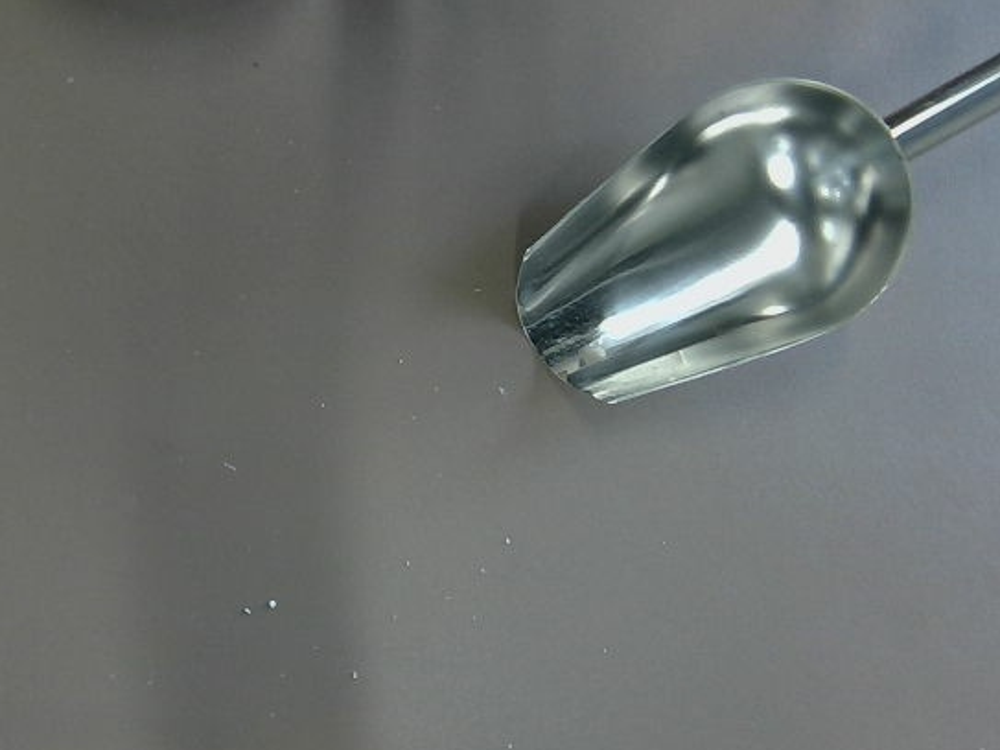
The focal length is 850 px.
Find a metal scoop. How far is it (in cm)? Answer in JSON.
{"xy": [717, 240], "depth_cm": 32.6}
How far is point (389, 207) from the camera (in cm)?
35.4
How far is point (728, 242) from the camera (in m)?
0.325
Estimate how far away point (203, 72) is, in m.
0.354
